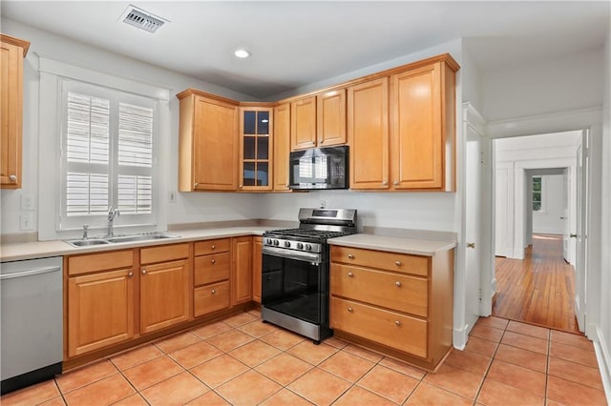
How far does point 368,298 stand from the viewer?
8.87 ft

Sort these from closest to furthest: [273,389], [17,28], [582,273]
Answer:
[273,389] < [17,28] < [582,273]

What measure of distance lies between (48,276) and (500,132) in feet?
14.1

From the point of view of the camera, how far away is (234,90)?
429 centimetres

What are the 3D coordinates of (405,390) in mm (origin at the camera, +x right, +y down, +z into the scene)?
(685, 1289, 2203)

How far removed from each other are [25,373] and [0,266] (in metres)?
0.75

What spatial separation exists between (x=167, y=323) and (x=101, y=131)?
1960 mm

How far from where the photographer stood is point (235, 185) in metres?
3.94

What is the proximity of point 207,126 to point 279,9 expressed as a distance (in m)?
1.65

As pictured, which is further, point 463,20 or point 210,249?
point 210,249

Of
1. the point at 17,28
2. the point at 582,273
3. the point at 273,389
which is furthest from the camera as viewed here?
the point at 582,273

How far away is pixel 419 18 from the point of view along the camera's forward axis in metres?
2.54

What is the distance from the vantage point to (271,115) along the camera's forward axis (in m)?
3.98

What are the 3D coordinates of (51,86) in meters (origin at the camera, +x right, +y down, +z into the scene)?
(-2.22, -1.02, 2.79)

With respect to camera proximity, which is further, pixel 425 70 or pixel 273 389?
pixel 425 70

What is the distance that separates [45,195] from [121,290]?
1083mm

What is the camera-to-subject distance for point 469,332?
3.15 m

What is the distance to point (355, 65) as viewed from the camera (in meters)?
3.47

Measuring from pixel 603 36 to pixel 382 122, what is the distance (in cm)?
195

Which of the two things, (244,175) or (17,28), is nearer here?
(17,28)

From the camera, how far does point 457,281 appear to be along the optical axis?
2.89 meters

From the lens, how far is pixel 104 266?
2555 millimetres

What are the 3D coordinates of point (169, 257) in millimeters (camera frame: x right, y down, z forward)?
(-1262, 509, 2975)
